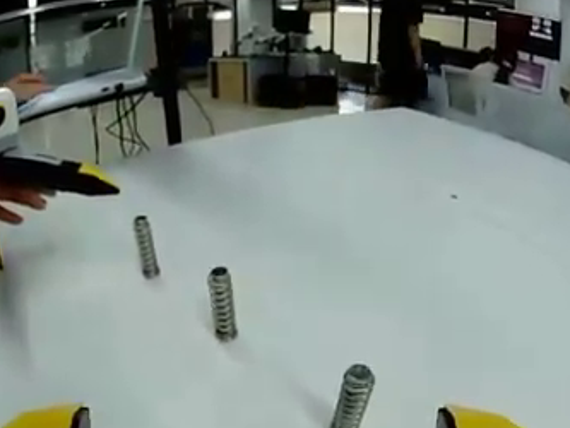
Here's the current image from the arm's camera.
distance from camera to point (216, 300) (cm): 23.5
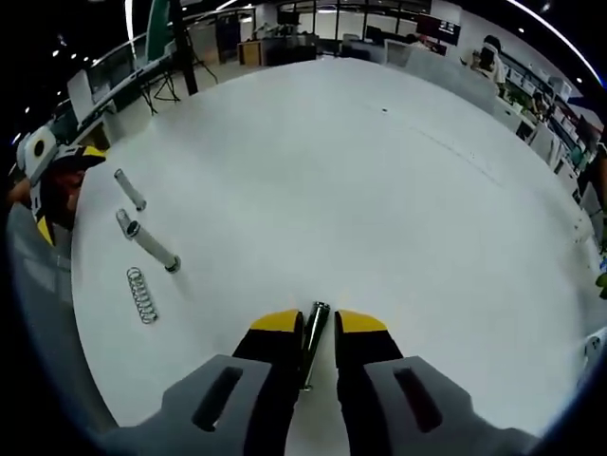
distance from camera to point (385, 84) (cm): 46.2
